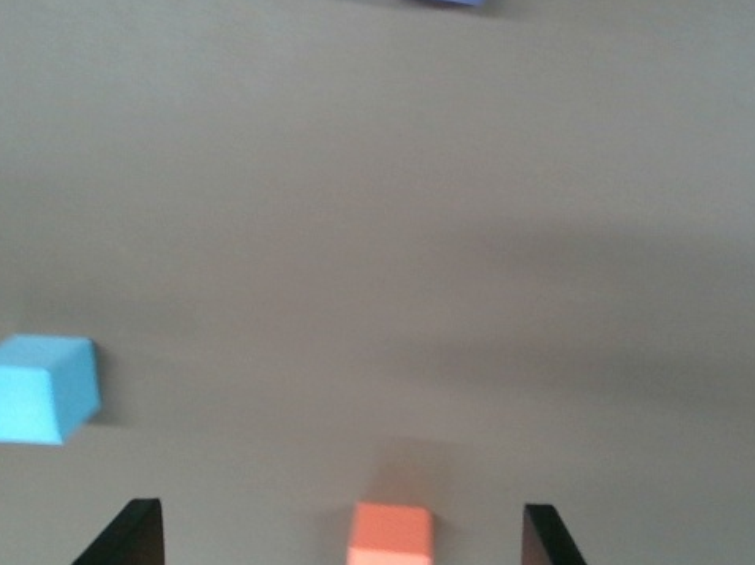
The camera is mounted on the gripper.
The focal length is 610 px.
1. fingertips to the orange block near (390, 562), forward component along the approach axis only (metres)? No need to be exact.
0.28 m
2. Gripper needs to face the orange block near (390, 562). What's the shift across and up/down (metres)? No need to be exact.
right by 0.01 m / down by 0.18 m
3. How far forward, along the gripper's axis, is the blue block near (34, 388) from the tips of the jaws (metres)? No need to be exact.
0.27 m
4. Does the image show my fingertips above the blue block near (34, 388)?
no
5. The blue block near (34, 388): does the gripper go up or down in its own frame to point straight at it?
down
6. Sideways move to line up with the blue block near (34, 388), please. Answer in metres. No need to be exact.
left by 0.24 m
